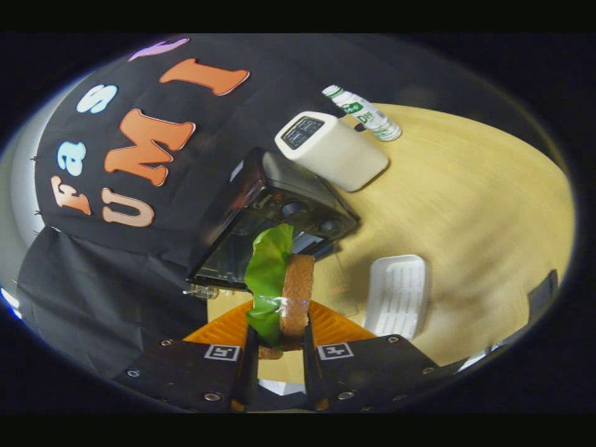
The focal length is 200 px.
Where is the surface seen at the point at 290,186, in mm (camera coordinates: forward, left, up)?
(267, 10, 56)

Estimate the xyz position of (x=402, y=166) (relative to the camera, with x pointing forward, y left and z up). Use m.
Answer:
(0.316, -0.187, 0.117)

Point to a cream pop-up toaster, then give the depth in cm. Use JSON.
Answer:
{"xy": [333, 149], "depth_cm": 28.9}

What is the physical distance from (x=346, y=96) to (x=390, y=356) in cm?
39.4

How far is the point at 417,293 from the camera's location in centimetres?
21.2

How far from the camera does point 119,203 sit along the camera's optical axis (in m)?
0.71

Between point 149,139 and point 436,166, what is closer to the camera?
point 436,166

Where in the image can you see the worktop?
(467, 187)

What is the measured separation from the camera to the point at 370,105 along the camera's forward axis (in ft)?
0.98

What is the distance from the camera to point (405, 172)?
1.009 ft

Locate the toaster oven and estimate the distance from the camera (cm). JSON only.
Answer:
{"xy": [268, 216], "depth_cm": 27.7}

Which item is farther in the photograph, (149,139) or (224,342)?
(149,139)

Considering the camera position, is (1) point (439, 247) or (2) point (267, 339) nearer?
(2) point (267, 339)

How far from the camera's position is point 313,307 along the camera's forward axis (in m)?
0.12

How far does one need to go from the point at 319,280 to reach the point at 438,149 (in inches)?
13.77

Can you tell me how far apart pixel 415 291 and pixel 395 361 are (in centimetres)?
19.9

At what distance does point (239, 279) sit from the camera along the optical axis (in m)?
0.50

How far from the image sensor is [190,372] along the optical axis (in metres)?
0.05

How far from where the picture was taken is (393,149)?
0.34 m

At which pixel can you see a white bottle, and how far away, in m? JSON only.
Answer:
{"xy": [364, 113], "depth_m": 0.304}

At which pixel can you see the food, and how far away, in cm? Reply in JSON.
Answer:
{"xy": [283, 292], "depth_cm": 10.4}

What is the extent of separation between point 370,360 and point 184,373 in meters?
0.07
